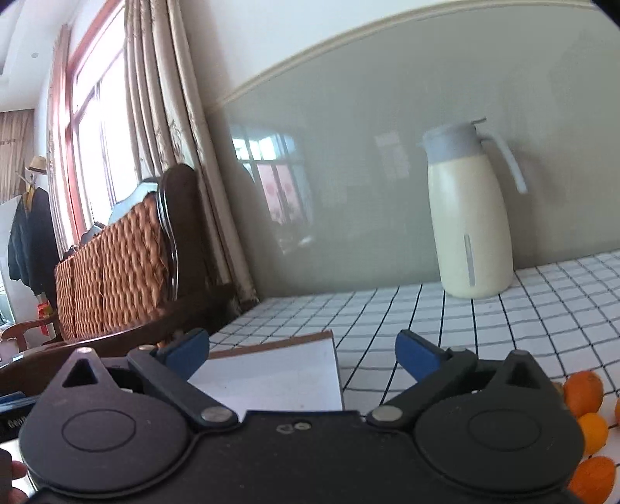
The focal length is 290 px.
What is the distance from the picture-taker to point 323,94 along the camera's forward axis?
1.842 feet

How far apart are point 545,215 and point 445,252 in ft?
0.815

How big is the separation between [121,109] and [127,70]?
45.6 centimetres

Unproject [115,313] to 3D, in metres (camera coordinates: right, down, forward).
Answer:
(-0.609, 0.160, 0.784)

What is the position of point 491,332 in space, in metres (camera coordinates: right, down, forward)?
(0.232, 0.085, 0.296)

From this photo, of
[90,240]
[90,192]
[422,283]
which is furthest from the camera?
[90,192]

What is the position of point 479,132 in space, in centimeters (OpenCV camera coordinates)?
(26.9, -20.2, 35.2)

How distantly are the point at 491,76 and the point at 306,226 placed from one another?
53.0cm

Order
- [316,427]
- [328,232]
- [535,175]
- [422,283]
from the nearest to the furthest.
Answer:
[316,427]
[535,175]
[422,283]
[328,232]

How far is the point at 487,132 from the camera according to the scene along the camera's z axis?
342 mm

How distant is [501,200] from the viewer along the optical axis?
0.368m

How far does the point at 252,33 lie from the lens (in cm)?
61.3

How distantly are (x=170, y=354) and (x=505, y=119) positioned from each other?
0.606 meters

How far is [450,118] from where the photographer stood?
453 mm

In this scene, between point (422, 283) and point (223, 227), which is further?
point (223, 227)

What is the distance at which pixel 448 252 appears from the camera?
0.409 meters

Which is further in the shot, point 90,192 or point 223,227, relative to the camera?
point 90,192

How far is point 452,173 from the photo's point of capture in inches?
14.72

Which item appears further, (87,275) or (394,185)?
(87,275)

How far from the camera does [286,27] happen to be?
564mm

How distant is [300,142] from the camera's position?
2.027ft

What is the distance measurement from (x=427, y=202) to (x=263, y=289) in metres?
0.469

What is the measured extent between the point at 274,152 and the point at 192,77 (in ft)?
1.211
